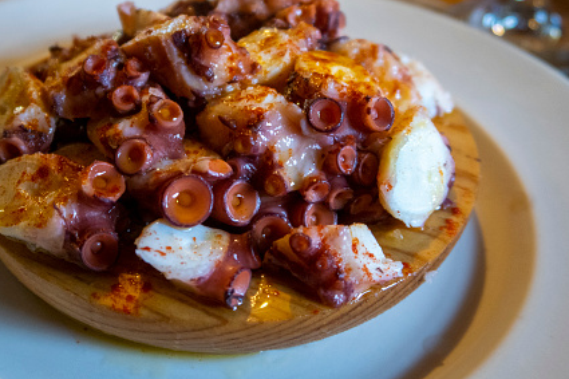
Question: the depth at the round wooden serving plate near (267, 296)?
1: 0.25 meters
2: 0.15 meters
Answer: 1

